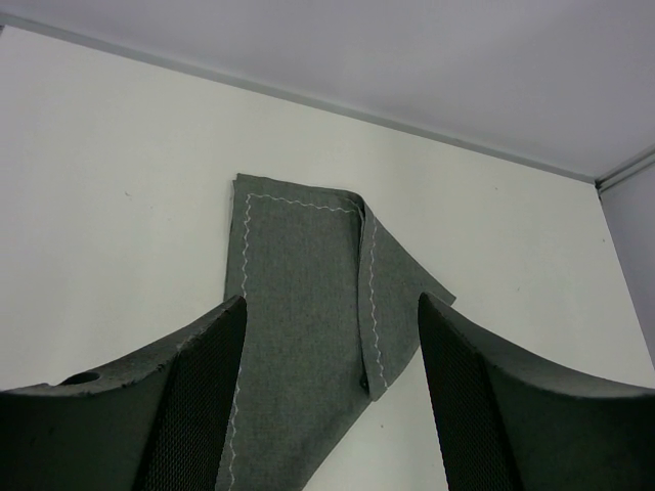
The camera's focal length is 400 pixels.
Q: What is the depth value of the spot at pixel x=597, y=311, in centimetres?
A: 72.7cm.
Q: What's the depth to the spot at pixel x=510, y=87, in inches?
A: 26.7in.
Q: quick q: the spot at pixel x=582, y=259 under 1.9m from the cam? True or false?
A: True.
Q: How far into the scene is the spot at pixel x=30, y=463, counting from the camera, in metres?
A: 0.049m.
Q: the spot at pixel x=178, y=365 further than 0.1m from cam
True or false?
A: False.
